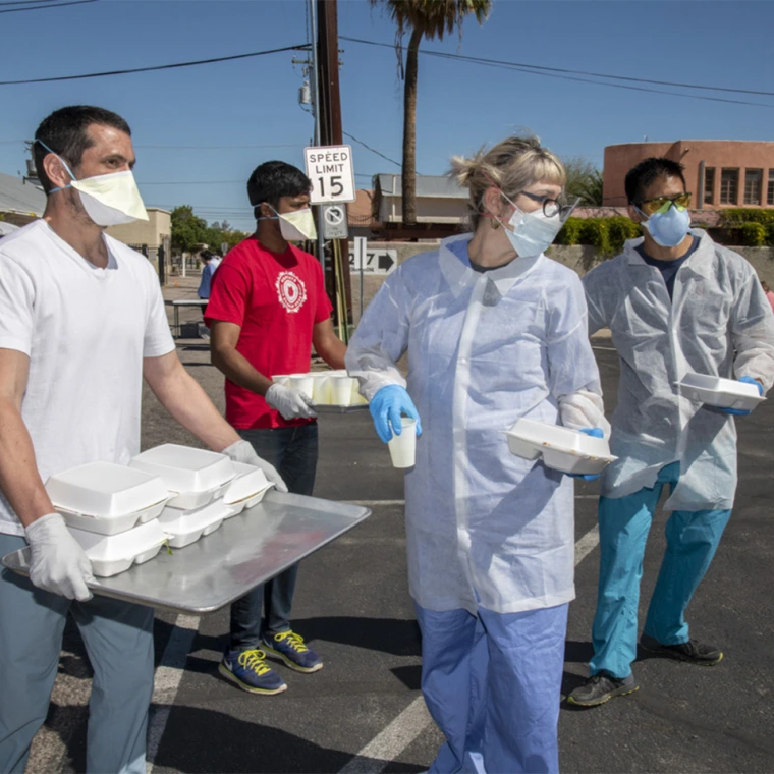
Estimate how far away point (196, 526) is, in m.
2.271
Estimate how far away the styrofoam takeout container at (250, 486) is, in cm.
249.8
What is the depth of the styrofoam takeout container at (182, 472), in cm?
234.4
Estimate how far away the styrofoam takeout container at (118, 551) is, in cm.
207.0
